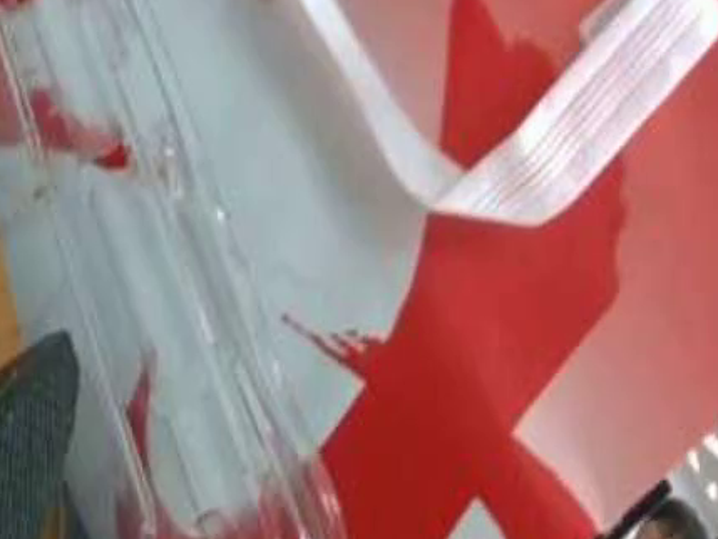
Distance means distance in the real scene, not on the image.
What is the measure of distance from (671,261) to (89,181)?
20.0 centimetres

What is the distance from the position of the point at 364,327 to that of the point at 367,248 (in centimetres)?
1.9

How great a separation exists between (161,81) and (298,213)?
0.200ft

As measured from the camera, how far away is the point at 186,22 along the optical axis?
27.8cm

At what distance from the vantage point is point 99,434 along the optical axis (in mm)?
287

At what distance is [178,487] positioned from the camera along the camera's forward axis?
10.97 inches

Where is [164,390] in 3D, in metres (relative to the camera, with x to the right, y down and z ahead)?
(-0.068, 0.032, 0.279)

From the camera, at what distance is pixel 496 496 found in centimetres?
27.3

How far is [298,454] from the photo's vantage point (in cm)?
27.1

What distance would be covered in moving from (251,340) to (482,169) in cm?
9.4

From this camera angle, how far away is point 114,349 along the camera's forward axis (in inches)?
11.15

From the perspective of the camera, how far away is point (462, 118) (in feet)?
0.860

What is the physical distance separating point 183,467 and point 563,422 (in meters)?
0.129

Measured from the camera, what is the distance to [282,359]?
27.0 centimetres

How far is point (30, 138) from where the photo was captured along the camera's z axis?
0.290 m

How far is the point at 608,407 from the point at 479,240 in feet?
0.196

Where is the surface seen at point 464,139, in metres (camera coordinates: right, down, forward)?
(0.033, -0.031, 0.262)

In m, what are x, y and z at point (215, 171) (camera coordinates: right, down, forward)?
(-0.050, -0.025, 0.273)
